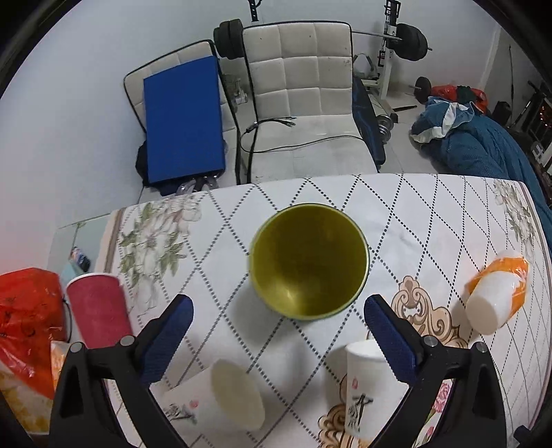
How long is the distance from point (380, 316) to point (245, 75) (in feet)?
6.06

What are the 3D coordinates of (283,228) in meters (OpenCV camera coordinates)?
(0.004, -0.004, 0.141)

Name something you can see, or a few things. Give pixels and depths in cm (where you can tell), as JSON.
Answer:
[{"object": "red cup", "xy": [98, 310]}, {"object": "patterned tablecloth", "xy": [431, 221], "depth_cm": 22.4}]

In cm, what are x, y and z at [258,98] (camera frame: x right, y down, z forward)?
(-7.3, -52.9, 70.3)

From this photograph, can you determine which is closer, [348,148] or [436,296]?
[436,296]

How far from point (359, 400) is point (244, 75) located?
6.248 ft

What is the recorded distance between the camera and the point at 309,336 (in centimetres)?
19.4

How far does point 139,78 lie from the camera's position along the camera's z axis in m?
0.52

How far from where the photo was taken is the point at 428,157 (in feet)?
3.71

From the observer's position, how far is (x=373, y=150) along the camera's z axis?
1.05 m

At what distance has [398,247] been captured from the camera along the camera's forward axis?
0.715 feet

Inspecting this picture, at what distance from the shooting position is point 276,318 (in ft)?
0.68

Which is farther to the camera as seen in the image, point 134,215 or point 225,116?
point 225,116

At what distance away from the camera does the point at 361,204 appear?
245mm

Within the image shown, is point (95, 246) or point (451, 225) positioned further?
point (95, 246)

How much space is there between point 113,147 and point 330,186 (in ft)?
2.55

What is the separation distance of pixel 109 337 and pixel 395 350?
262 millimetres

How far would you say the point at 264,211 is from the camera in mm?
257
